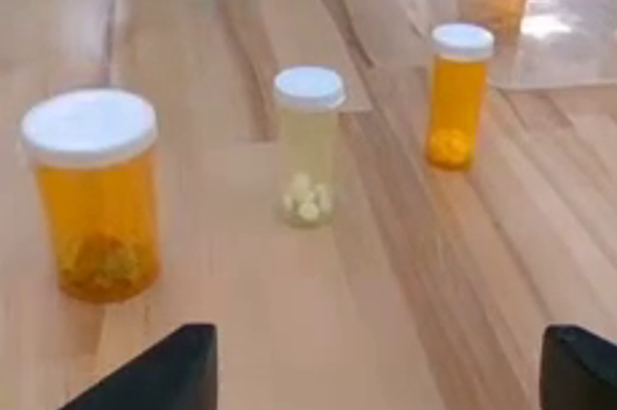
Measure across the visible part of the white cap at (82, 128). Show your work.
Real size: about 4.5 cm
Edges: (22, 128), (154, 128)
Size in the image = 154 - 22 = 132 px
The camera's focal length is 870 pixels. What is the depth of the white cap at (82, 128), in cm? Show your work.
Depth = focal length * real size / size in the image = 870 * 4.5 / 132 = 29.7 cm
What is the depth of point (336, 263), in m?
0.348
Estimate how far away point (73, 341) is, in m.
0.308
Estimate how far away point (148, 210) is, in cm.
31.7
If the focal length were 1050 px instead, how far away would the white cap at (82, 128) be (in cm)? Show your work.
Depth = focal length * real size / size in the image = 1050 * 4.5 / 132 = 35.8 cm
